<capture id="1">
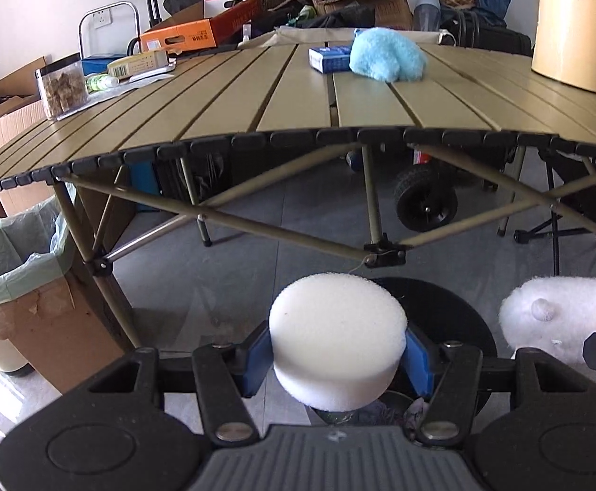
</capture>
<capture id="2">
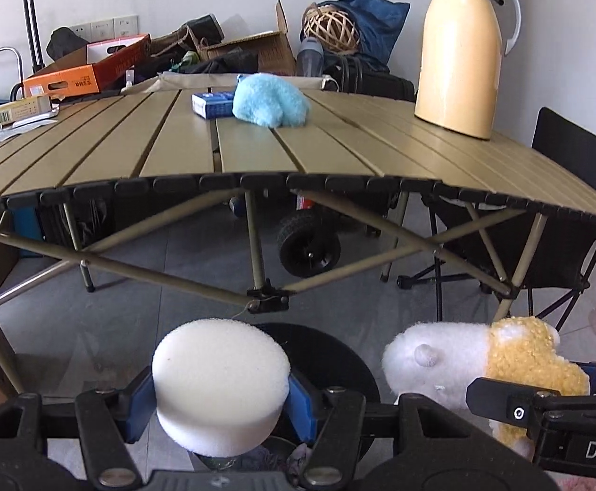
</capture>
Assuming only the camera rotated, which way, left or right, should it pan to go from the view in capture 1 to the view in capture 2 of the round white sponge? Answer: right
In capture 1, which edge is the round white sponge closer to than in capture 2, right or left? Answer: right
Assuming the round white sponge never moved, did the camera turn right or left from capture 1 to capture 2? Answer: right
